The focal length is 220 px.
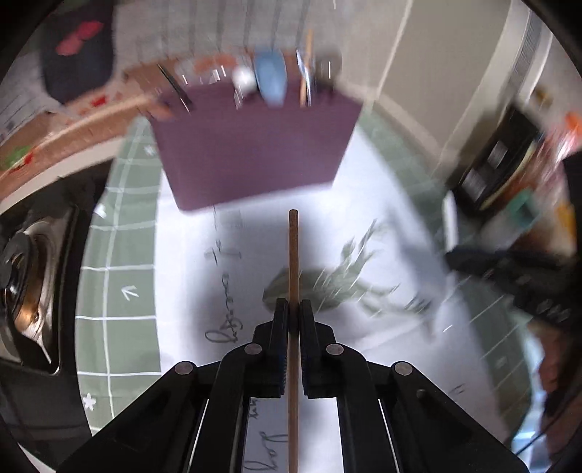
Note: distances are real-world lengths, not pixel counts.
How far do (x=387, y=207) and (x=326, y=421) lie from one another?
0.769ft

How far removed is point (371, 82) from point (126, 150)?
17.25 inches

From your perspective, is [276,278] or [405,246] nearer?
[276,278]

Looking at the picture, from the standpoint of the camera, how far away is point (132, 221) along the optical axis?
18.6cm

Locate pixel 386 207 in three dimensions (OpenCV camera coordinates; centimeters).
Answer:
(11.4, -4.6, 25.1)

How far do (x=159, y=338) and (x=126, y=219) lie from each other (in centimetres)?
12.9

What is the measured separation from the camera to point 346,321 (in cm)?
17.3

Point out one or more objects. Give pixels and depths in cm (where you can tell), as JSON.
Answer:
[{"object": "stove", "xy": [26, 277]}, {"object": "purple utensil holder", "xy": [255, 149], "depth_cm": 18.0}, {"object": "wooden chopstick", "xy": [293, 255]}]

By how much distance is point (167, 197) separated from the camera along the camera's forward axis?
0.210 metres

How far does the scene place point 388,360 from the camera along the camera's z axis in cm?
15.8

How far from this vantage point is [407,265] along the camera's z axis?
0.213 metres

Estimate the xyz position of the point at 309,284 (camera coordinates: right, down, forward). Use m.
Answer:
(0.015, 0.033, 0.187)

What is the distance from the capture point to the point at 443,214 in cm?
25.1

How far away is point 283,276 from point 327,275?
3.9 cm

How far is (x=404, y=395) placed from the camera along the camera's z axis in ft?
0.159

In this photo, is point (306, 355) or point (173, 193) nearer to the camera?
point (306, 355)

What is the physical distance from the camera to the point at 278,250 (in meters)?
0.200

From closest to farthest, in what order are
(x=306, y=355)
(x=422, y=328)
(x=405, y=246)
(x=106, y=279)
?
(x=306, y=355), (x=106, y=279), (x=422, y=328), (x=405, y=246)
